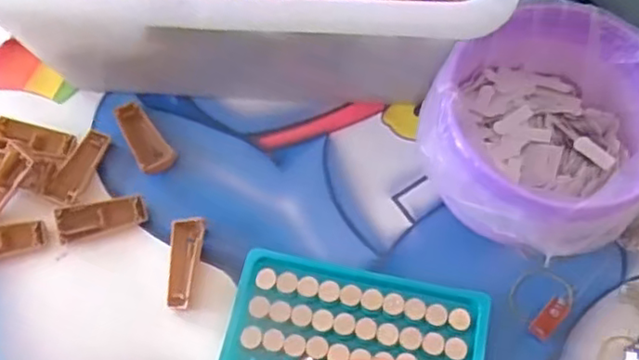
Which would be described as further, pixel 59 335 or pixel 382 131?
pixel 382 131

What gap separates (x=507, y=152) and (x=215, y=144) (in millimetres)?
169

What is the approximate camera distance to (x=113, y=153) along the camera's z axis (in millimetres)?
384

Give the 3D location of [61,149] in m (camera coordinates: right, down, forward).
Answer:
(-0.154, -0.018, 0.381)

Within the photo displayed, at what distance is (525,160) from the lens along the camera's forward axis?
0.335 m

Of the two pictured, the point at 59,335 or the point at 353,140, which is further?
the point at 353,140

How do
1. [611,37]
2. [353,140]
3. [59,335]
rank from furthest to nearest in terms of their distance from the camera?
[353,140]
[59,335]
[611,37]

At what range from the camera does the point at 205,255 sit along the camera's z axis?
1.176 ft

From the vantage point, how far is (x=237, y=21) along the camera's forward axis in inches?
11.63

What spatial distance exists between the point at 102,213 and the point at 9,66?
12.9 cm

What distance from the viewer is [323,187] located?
1.231 feet

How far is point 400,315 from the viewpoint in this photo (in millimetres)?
333

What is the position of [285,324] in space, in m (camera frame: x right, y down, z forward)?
(-0.018, 0.075, 0.333)

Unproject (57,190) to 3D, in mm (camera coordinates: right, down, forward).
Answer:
(-152, 6, 369)

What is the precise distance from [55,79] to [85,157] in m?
0.065

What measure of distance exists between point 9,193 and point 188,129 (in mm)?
108

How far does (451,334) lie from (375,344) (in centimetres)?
4.0

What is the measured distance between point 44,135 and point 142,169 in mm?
67

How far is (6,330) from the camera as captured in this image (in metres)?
0.350

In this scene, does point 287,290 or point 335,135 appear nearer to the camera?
point 287,290

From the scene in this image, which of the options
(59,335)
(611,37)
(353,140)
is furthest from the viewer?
(353,140)

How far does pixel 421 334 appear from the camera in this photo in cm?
32.9

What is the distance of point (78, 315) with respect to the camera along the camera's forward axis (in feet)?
1.152
